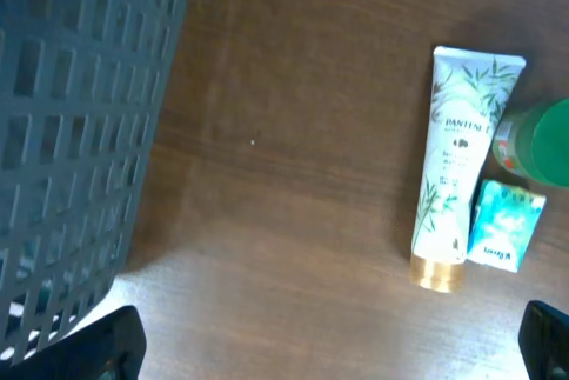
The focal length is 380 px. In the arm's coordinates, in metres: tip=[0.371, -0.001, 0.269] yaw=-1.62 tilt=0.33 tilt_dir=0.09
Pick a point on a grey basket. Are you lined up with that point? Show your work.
Grey basket: pixel (68, 38)
Going straight down, the gripper lands at: (347, 187)
Gap right in the image ~ -0.144 m
Gap up in the image ~ 0.096 m
Image right, in the arm's axes = (cos(yaw), sin(yaw)) = (cos(-1.62), sin(-1.62)) = (-0.049, -0.999)
Image up, in the arm's axes = (-sin(yaw), cos(yaw)) = (0.999, -0.049)
Move = gap right * image right + gap up * image up = -0.144 * (-0.049, -0.999) + 0.096 * (0.999, -0.049) = (0.103, 0.139) m
New position = tip + move = (0.371, -0.001) + (0.103, 0.139) = (0.474, 0.138) m
Distance to move = sqrt(0.103**2 + 0.139**2) = 0.173 m
Lined up (within 0.02 m)? 0.173 >= 0.02, so no
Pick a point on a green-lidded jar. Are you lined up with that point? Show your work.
Green-lidded jar: pixel (557, 140)
Going straight down, the gripper lands at: (347, 187)
Gap right in the image ~ 0.152 m
Gap up in the image ~ 0.048 m
Image right, in the arm's axes = (cos(yaw), sin(yaw)) = (cos(-1.62), sin(-1.62)) = (-0.049, -0.999)
Image up, in the arm's axes = (-sin(yaw), cos(yaw)) = (0.999, -0.049)
Move = gap right * image right + gap up * image up = 0.152 * (-0.049, -0.999) + 0.048 * (0.999, -0.049) = (0.041, -0.154) m
New position = tip + move = (0.371, -0.001) + (0.041, -0.154) = (0.412, -0.155) m
Distance to move = sqrt(0.041**2 + (-0.154)**2) = 0.159 m
Lined up (within 0.02 m)? 0.159 >= 0.02, so no
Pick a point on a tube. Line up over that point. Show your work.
Tube: pixel (476, 77)
Going straight down, the gripper lands at: (347, 187)
Gap right in the image ~ 0.108 m
Gap up in the image ~ 0.100 m
Image right, in the arm's axes = (cos(yaw), sin(yaw)) = (cos(-1.62), sin(-1.62)) = (-0.049, -0.999)
Image up, in the arm's axes = (-sin(yaw), cos(yaw)) = (0.999, -0.049)
Move = gap right * image right + gap up * image up = 0.108 * (-0.049, -0.999) + 0.100 * (0.999, -0.049) = (0.095, -0.113) m
New position = tip + move = (0.371, -0.001) + (0.095, -0.113) = (0.466, -0.114) m
Distance to move = sqrt(0.095**2 + (-0.113)**2) = 0.148 m
Lined up before moving (within 0.02 m)? 0.148 >= 0.02, so no
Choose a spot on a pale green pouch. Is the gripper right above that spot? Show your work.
Pale green pouch: pixel (510, 207)
Going straight down, the gripper lands at: (347, 187)
Gap right in the image ~ 0.144 m
Gap up in the image ~ -0.011 m
Image right, in the arm's axes = (cos(yaw), sin(yaw)) = (cos(-1.62), sin(-1.62)) = (-0.049, -0.999)
Image up, in the arm's axes = (-sin(yaw), cos(yaw)) = (0.999, -0.049)
Move = gap right * image right + gap up * image up = 0.144 * (-0.049, -0.999) + (-0.011) * (0.999, -0.049) = (-0.018, -0.143) m
New position = tip + move = (0.371, -0.001) + (-0.018, -0.143) = (0.353, -0.144) m
Distance to move = sqrt((-0.018)**2 + (-0.143)**2) = 0.144 m
Lined up (within 0.02 m)? 0.144 >= 0.02, so no
